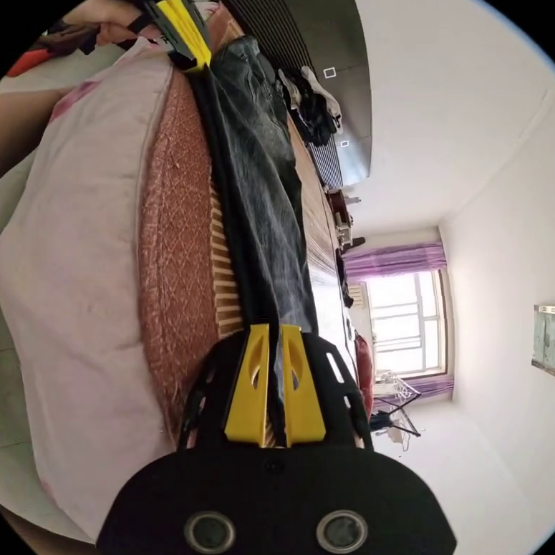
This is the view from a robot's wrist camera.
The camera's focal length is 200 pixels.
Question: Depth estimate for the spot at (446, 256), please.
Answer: about 12 ft

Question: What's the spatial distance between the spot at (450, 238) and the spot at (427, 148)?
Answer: about 9 ft

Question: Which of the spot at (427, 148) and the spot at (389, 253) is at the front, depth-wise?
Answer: the spot at (427, 148)

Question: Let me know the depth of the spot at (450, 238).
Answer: about 11 ft

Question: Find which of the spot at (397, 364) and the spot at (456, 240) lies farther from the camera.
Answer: the spot at (397, 364)

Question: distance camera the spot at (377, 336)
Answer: about 14 ft

